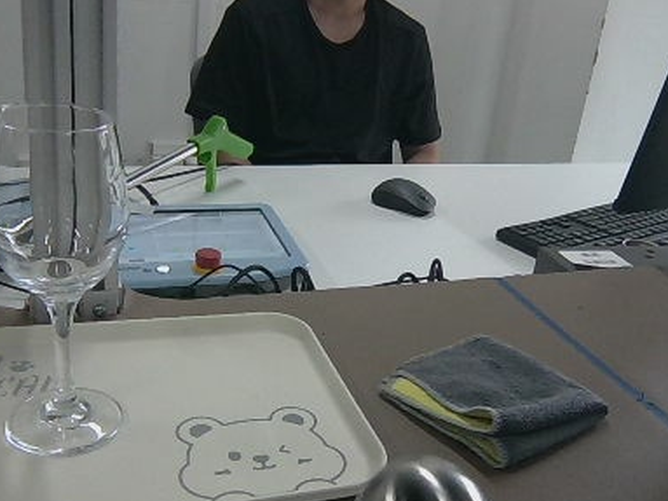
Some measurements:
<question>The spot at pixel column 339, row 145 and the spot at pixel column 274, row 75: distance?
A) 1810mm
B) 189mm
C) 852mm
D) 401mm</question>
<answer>B</answer>
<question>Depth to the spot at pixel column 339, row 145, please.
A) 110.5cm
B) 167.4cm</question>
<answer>B</answer>
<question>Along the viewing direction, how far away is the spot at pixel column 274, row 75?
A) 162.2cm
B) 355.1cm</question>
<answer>A</answer>
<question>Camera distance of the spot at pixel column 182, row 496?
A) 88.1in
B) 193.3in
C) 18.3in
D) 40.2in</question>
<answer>C</answer>
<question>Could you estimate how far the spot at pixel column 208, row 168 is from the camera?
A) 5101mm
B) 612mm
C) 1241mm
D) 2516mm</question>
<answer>C</answer>
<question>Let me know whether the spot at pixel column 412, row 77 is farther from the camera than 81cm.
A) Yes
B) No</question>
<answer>A</answer>
